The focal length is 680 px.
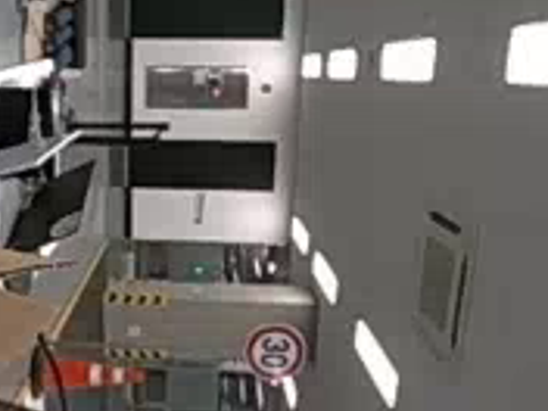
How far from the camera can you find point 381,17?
602.3cm

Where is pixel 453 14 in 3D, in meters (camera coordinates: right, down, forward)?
(1.048, -1.157, 4.511)

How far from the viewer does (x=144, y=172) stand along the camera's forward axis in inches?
414.76

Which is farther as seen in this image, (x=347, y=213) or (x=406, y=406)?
(x=347, y=213)

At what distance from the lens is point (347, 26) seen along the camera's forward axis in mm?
7293

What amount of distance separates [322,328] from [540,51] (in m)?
4.956

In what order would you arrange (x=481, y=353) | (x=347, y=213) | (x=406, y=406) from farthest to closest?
(x=347, y=213)
(x=406, y=406)
(x=481, y=353)

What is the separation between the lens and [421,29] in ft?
16.516

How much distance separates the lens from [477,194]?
4011 millimetres

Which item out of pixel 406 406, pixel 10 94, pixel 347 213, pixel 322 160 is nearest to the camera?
pixel 10 94

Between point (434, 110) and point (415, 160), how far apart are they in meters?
0.429

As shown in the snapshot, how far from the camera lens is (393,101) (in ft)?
18.264

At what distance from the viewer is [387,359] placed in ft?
17.785

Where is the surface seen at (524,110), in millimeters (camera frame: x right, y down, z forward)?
(1148, -438, 3529)

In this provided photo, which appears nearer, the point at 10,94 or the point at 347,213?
the point at 10,94

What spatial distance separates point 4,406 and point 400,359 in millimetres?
3543

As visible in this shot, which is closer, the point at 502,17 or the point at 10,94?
the point at 10,94

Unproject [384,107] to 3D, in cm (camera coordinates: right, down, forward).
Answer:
(84.4, -77.8, 580.5)

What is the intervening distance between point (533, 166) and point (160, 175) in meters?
7.746

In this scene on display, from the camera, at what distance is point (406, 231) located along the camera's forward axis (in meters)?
5.133

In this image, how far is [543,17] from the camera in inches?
134.98

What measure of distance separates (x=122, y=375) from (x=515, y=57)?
3.384 meters

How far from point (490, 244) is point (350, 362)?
3.052 metres
